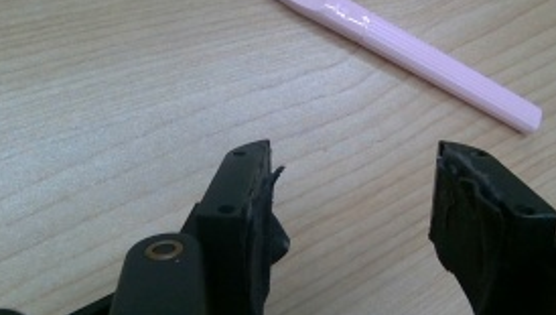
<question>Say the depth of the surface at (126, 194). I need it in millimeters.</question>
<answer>130</answer>
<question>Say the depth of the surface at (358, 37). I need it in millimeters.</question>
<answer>159</answer>
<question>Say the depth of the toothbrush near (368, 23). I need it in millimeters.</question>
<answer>159</answer>
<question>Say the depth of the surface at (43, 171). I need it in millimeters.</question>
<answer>126</answer>
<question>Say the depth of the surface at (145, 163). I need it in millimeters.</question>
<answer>133</answer>
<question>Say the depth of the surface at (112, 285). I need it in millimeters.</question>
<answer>124</answer>
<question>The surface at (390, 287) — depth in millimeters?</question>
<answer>146</answer>
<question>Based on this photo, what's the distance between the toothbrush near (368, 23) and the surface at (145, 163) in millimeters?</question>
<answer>92</answer>
